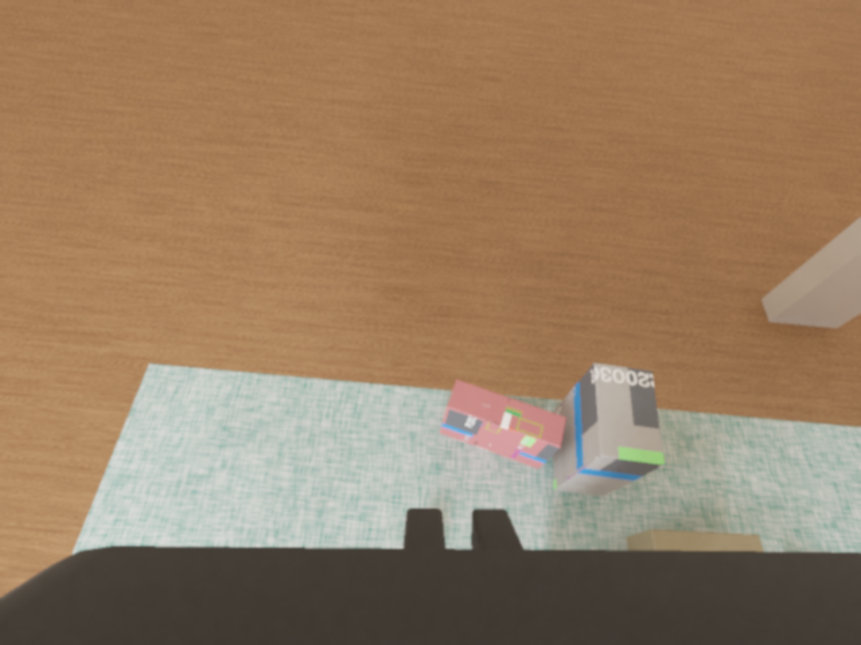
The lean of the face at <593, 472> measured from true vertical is 0°.
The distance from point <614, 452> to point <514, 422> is 7.9 centimetres.
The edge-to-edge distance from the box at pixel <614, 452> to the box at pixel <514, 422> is 0.8 centimetres.
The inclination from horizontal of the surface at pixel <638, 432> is 0°.
